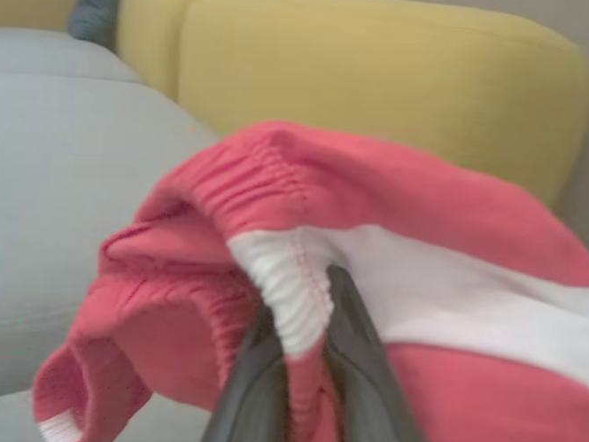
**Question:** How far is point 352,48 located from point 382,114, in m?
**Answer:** 0.140 m

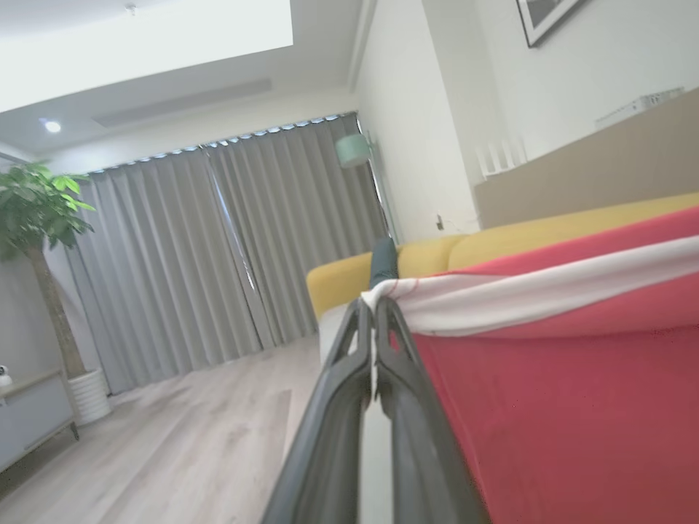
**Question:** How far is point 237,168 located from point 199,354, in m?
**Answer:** 1.826 m

